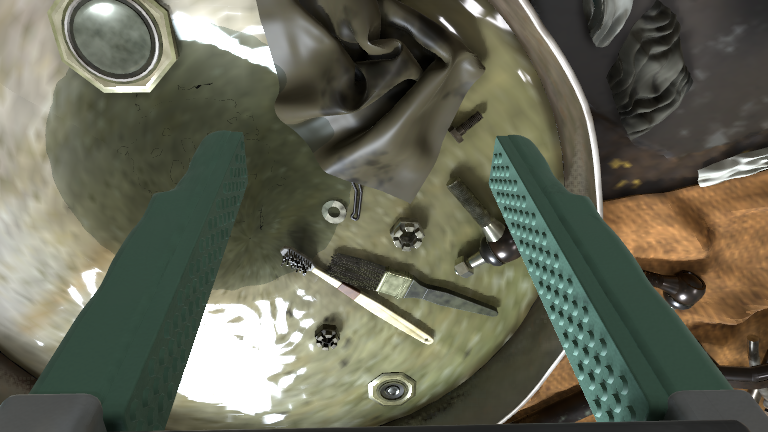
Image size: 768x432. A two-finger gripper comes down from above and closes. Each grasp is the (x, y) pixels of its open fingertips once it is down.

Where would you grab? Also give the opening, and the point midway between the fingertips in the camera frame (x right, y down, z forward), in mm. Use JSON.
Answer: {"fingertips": [[378, 234], [433, 226]], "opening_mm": 49, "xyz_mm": [20, 13, 490]}

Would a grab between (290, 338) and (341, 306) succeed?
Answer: No

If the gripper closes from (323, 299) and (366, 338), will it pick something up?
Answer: No

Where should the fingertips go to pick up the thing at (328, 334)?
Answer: [[304, 331], [350, 333]]

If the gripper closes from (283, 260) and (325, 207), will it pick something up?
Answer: No

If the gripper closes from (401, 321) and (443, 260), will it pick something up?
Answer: No

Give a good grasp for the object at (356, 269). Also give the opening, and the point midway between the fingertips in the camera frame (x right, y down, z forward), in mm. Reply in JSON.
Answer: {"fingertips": [[367, 320], [407, 260]], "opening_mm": 81, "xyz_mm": [3, 72, 526]}

